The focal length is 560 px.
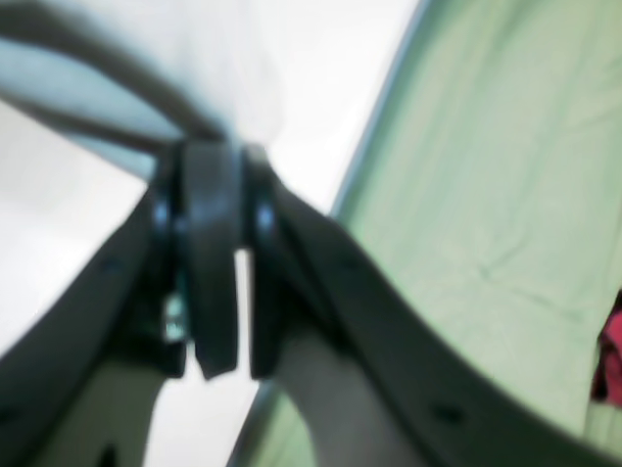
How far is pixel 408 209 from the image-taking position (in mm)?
287

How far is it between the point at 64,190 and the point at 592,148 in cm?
35.6

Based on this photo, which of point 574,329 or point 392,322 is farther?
point 574,329

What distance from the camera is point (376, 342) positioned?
0.070 m

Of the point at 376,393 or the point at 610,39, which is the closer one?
the point at 376,393

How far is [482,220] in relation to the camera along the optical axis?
334mm

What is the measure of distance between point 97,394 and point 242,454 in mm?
208

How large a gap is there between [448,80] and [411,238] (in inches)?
3.14

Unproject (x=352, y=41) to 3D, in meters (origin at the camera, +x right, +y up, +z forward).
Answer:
(0.017, 0.082, 0.242)

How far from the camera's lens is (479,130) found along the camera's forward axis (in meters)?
0.311

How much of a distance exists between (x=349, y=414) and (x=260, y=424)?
19.7 cm

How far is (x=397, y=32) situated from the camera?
25.8 cm

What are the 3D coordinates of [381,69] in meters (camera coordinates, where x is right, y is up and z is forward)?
(0.030, 0.074, 0.258)

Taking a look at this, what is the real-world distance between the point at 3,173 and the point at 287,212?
0.113 metres

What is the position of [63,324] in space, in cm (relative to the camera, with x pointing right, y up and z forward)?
(-3.2, -1.2, 6.9)

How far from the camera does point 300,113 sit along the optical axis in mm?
233

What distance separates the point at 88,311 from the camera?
7.2 cm

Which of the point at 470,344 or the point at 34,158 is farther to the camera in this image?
the point at 470,344

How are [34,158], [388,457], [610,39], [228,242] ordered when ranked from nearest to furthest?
[388,457], [228,242], [34,158], [610,39]

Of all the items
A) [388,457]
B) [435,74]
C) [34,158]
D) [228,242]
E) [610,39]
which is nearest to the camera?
[388,457]

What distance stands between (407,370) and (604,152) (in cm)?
40.7

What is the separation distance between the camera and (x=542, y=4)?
323mm

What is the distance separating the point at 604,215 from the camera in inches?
17.47
